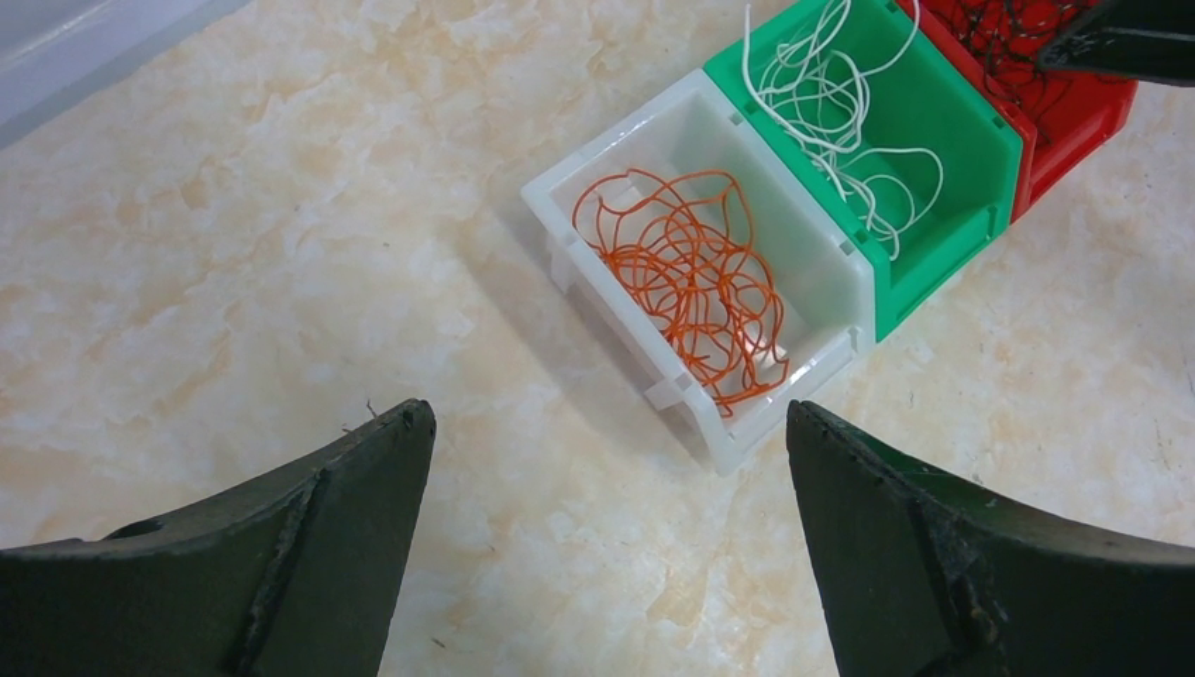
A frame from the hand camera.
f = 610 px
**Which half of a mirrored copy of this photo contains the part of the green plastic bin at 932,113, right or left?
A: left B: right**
A

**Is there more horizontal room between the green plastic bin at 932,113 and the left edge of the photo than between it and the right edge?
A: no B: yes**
B

